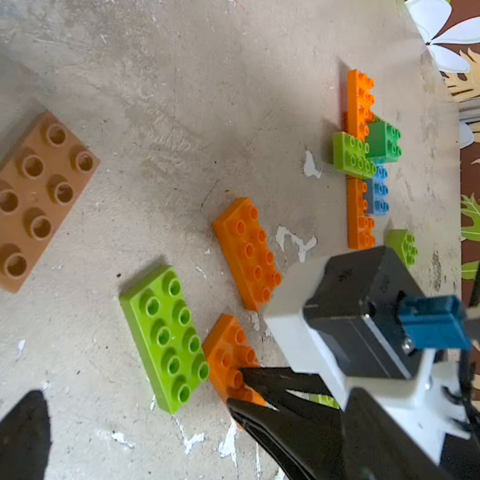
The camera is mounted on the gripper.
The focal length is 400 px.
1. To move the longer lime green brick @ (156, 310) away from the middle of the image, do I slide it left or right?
left
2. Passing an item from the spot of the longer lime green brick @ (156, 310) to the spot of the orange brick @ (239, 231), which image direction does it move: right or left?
right
